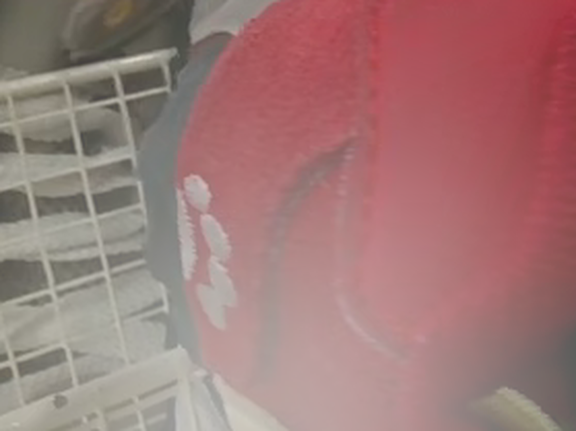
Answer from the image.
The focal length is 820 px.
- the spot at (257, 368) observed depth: 9.2 cm.
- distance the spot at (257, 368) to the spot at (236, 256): 1.2 cm.
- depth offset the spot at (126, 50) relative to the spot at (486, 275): 13.2 cm.
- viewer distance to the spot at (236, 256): 9.0 cm.
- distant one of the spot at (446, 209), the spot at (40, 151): The spot at (40, 151).
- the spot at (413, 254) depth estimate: 6.7 cm.
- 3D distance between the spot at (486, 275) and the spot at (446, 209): 0.6 cm.
